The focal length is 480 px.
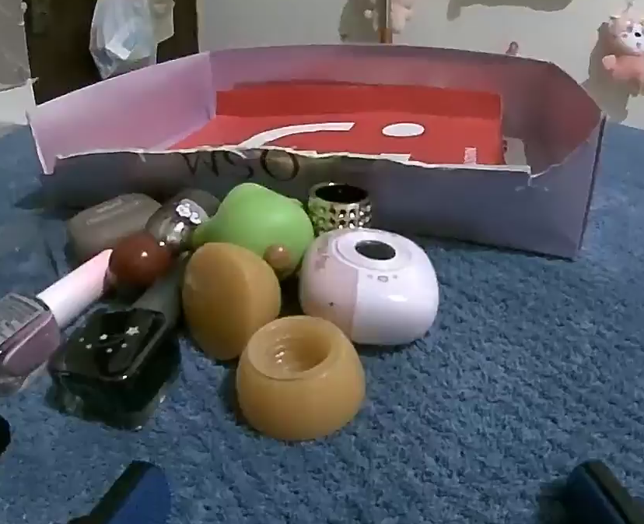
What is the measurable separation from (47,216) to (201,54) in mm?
227

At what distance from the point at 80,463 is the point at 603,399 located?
0.520 ft

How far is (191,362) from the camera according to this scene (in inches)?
5.95

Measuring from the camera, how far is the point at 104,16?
1.023 metres

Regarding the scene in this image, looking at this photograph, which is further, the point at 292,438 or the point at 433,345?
the point at 433,345

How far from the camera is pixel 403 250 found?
0.161 m

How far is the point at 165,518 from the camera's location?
100 millimetres

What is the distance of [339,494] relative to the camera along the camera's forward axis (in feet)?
0.348

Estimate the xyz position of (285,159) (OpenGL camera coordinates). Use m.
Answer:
(-0.016, 0.045, -0.206)

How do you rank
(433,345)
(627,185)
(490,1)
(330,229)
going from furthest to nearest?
(490,1), (627,185), (330,229), (433,345)

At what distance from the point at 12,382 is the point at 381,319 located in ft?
0.428

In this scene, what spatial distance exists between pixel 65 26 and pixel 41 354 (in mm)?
1157

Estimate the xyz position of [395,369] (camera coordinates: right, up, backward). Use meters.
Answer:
(0.023, -0.033, -0.143)

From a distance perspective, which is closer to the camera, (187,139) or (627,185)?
(627,185)

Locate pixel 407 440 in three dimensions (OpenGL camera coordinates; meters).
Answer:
(0.023, -0.047, -0.119)

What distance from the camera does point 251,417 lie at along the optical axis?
12.4 cm

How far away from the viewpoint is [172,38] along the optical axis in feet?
4.649

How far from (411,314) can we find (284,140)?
25.3 centimetres

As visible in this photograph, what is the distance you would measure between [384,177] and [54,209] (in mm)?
225

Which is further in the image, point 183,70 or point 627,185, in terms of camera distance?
point 183,70

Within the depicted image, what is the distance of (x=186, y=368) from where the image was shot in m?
0.149

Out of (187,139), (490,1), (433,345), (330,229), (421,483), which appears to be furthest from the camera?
(490,1)

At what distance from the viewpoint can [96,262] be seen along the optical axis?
18.7cm
